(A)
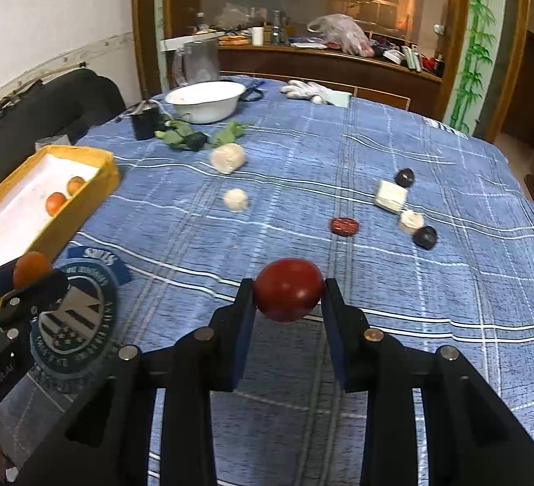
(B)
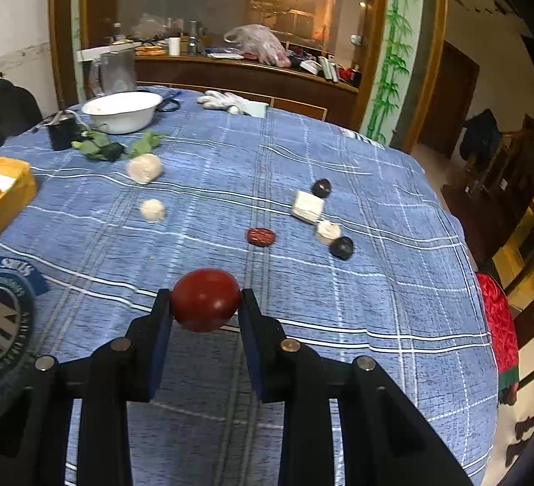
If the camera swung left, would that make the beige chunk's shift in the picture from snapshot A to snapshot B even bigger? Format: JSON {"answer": "no"}
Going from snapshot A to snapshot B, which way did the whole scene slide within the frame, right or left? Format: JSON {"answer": "left"}
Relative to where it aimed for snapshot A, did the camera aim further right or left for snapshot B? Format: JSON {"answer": "right"}
